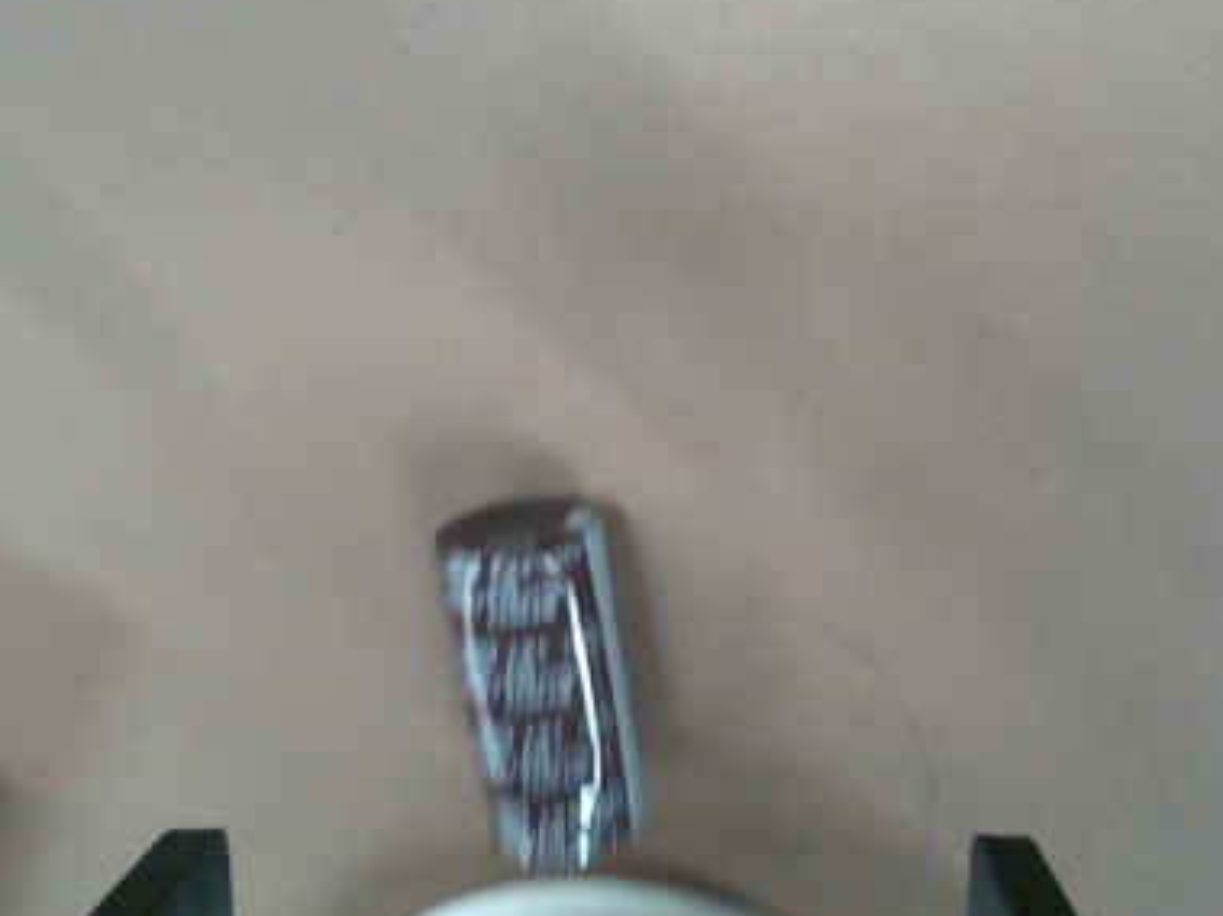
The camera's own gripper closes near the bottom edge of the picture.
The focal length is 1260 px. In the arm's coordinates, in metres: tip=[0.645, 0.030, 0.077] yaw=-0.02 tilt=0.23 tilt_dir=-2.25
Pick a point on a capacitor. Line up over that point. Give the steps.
Capacitor: pixel (540, 675)
Where the gripper would land: (684, 640)
Error right in the picture ≈ -0.021 m
Error up in the picture ≈ 0.005 m (measured parallel to the ground, though from here the point appears below the landing spot)
Picture right, in the arm's axes = (cos(yaw), sin(yaw)) = (cos(-0.02), sin(-0.02)) = (1.000, -0.020)
Picture up, in the arm's axes = (-sin(yaw), cos(yaw)) = (0.020, 1.000)
Move = error right * picture right + error up * picture up = -0.021 * (1.000, -0.020) + 0.005 * (0.020, 1.000) = (-0.021, 0.005) m
New position = tip + move = (0.645, 0.030) + (-0.021, 0.005) = (0.624, 0.035) m
Length of the move = sqrt((-0.021)^2 + 0.005^2) = 0.022 m
Lined up before moving (within 0.02 m)? 0.022 >= 0.02, so no
